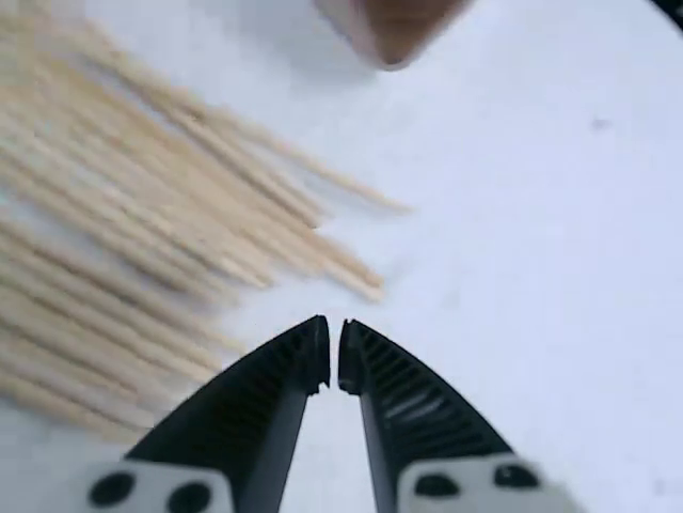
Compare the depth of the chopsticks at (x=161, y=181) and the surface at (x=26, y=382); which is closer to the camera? the surface at (x=26, y=382)
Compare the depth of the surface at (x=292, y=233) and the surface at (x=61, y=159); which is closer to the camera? the surface at (x=61, y=159)
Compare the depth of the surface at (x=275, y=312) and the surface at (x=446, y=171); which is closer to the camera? the surface at (x=275, y=312)
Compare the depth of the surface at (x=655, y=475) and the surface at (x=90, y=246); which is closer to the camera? the surface at (x=90, y=246)
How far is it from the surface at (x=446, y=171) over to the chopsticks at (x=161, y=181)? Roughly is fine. 14 cm
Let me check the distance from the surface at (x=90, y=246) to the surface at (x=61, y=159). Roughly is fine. 3 cm
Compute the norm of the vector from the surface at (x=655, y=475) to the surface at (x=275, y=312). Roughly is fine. 24 cm
